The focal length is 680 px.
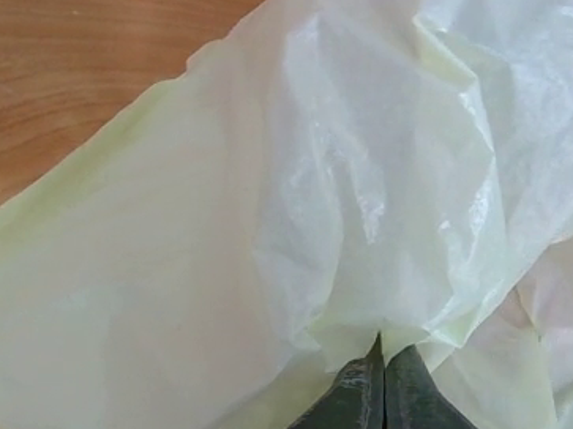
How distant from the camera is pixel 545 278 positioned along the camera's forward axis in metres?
0.159

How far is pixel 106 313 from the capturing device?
158 millimetres

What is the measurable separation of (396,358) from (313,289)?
0.020 m

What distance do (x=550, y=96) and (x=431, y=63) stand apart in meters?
0.029

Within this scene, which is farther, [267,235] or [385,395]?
[267,235]

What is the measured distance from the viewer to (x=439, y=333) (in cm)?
12.5

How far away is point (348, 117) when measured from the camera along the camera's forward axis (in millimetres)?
125

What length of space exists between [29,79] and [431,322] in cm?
13.3

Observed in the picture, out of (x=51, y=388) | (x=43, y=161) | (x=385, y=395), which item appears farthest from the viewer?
(x=43, y=161)

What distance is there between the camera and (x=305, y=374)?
0.426 ft

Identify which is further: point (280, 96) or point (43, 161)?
point (43, 161)

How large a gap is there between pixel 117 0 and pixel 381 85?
11.1 cm

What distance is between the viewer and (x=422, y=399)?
9.9 centimetres

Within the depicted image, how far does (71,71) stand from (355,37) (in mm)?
104

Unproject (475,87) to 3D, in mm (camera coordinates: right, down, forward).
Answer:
(35, -24, 125)

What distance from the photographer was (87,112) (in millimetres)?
206

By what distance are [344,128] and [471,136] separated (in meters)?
0.023

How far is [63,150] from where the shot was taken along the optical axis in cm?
20.4

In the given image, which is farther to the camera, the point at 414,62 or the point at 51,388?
the point at 51,388

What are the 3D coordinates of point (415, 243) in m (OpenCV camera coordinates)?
(0.024, 0.005, 0.123)

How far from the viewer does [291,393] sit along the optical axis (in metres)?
0.131

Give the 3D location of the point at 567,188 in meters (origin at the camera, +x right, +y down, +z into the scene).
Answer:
(0.060, -0.006, 0.139)

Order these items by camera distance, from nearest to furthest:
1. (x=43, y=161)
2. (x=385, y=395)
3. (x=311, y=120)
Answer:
(x=385, y=395), (x=311, y=120), (x=43, y=161)
